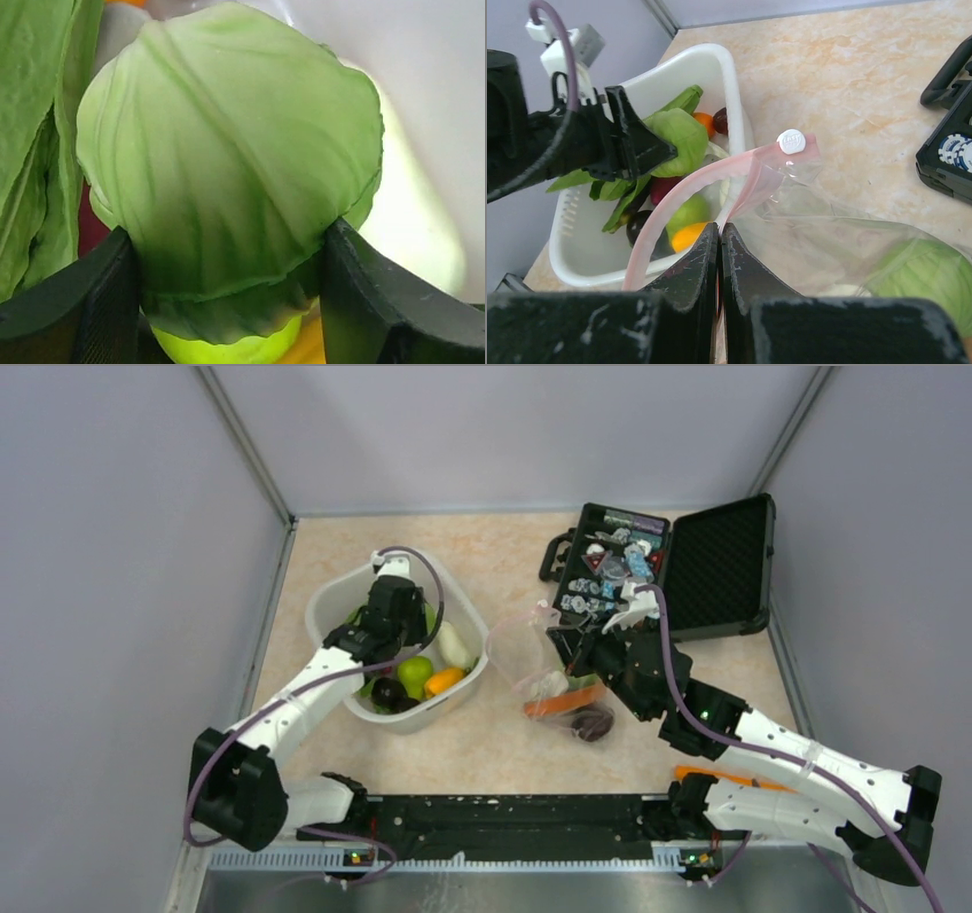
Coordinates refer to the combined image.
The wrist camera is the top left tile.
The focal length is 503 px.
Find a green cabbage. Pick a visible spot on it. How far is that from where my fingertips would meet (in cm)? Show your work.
Where the fingertips would meet: pixel (235, 224), depth ≈ 14.9 cm
Green cabbage: pixel (230, 136), depth ≈ 11.7 cm
Forward = object depth − fingertip depth = 11.7 − 14.9 = -3.2 cm
Right of the fingertips ≈ -0.1 cm
Down from the fingertips ≈ -2.5 cm
Straight-line distance = √(forward² + right² + down²) = √((-3.2)² + (-0.1)² + (-2.5)²) = 4.1 cm
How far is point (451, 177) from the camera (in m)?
0.233
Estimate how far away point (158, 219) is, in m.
0.118
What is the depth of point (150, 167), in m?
0.119
